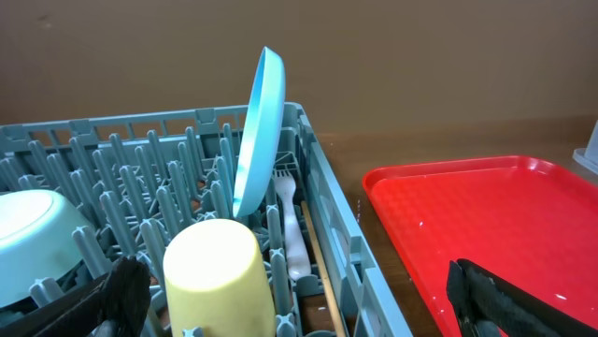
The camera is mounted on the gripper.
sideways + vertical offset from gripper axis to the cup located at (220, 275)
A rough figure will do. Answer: left by 4cm, then down by 6cm
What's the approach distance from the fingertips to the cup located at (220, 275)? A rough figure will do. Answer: 5cm
